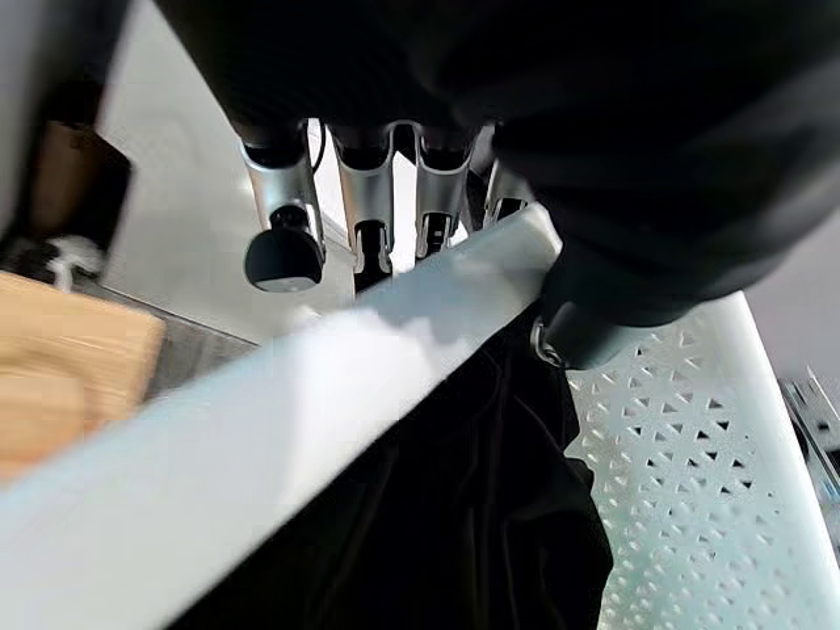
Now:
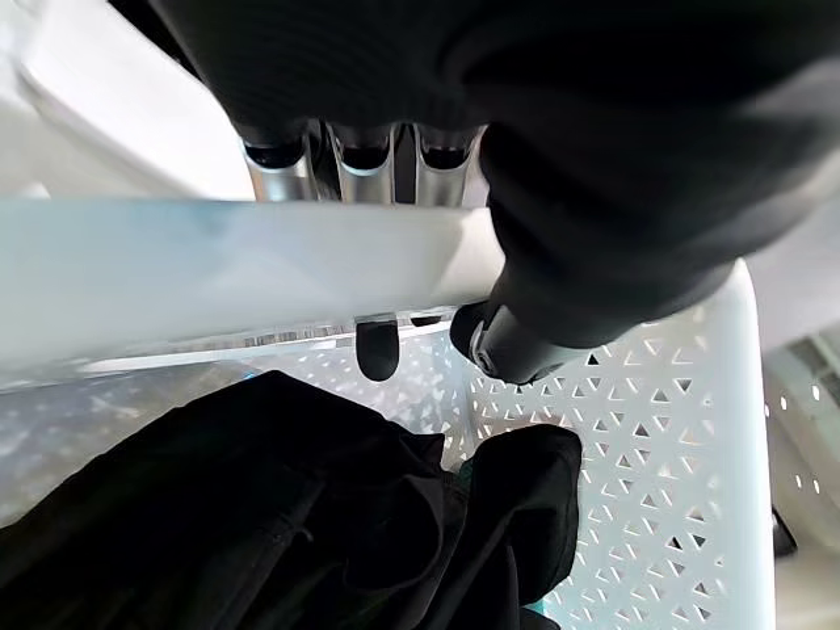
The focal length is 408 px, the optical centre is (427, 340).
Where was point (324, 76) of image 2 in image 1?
on the gripper
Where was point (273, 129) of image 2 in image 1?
on the gripper
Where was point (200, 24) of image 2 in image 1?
on the gripper
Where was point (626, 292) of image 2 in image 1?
on the gripper
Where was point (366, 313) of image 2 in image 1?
moved
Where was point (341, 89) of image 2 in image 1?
on the gripper
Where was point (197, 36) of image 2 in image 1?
on the gripper
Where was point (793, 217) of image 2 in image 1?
on the gripper
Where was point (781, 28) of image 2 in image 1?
on the gripper
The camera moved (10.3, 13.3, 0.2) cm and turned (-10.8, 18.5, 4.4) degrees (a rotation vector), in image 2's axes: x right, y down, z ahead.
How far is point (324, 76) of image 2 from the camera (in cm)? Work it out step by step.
Same point in image 1: it moves with the camera, so can't triangulate
Depth ≈ 6.2 cm
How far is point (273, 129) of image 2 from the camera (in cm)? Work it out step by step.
Same point in image 1: it moves with the camera, so can't triangulate
Depth ≈ 8.1 cm
